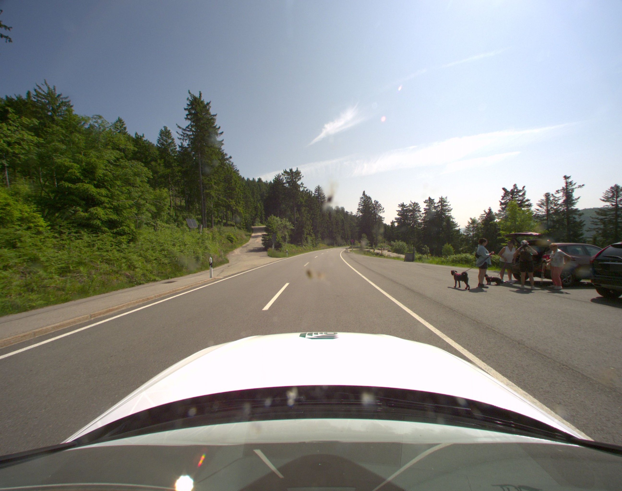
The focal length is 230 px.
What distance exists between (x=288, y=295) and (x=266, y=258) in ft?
75.9

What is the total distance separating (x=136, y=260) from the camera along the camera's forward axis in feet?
37.3

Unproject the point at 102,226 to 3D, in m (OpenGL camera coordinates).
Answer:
(-10.36, 0.83, -11.31)

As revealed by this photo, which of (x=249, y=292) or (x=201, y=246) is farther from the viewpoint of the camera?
(x=201, y=246)

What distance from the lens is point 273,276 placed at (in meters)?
11.9

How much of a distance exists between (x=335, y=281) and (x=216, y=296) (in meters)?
4.61

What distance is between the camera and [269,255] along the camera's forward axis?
108 ft

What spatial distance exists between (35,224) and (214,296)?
786cm

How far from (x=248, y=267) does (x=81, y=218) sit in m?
9.59

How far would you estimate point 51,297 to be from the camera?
697 cm

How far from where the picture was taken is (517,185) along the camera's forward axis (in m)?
63.9

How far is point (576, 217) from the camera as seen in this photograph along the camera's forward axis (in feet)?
169

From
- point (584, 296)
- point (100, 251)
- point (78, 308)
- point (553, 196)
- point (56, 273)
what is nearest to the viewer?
point (78, 308)

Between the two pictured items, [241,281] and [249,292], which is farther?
[241,281]

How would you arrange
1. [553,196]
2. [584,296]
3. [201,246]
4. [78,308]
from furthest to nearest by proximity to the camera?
[553,196] > [201,246] > [584,296] > [78,308]

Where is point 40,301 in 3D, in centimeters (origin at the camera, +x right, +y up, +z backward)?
(-773, -160, -655)

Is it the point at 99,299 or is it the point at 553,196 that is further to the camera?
the point at 553,196

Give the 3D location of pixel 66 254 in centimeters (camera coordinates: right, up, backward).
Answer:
(-926, -38, -864)

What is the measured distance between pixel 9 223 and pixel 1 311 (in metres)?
4.09

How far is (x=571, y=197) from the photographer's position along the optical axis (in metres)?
52.8

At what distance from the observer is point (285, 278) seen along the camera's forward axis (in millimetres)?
10999

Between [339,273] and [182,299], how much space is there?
7.81 m

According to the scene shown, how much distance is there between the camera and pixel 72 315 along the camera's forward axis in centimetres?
529
